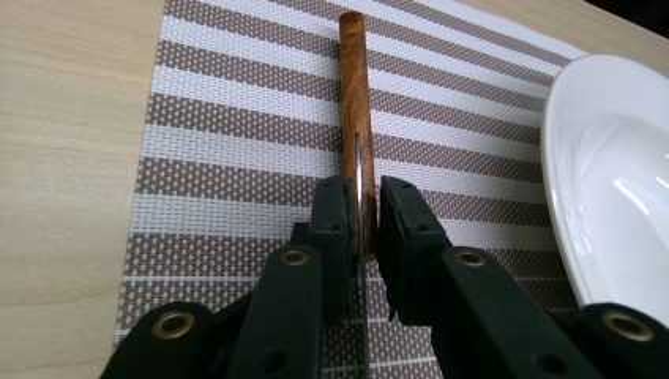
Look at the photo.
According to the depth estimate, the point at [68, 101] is 10 cm from the camera.
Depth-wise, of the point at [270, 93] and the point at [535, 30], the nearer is the point at [270, 93].
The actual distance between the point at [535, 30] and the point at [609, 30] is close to 11 cm.
